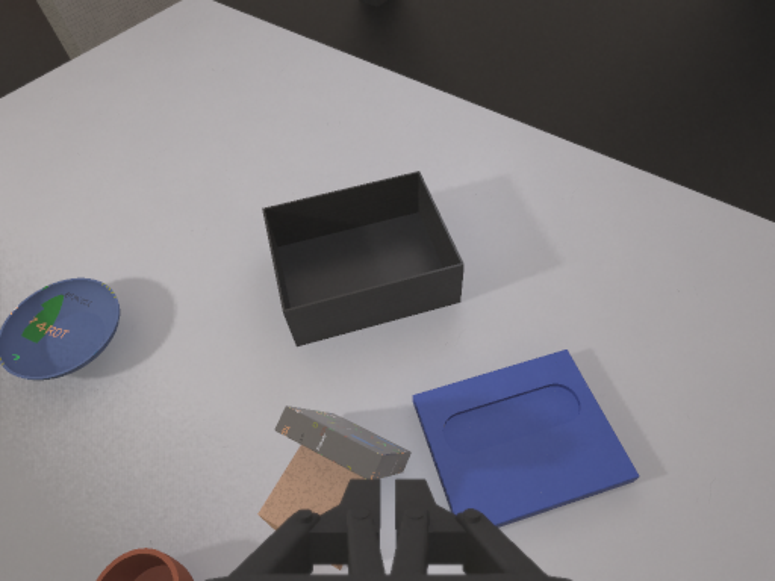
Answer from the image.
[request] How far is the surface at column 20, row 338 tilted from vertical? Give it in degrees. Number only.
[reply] 46
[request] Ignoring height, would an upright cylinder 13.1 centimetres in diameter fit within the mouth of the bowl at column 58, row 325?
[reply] no
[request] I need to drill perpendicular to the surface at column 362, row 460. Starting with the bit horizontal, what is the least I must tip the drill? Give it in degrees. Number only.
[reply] 68
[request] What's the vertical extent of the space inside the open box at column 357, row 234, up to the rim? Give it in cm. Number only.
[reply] 4.4
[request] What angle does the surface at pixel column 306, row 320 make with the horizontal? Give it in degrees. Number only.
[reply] 90
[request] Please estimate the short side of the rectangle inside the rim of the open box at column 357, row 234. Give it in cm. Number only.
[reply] 9.5
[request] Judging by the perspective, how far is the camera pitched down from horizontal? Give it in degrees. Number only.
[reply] 54
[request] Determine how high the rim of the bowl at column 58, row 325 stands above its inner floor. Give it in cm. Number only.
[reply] 1.9
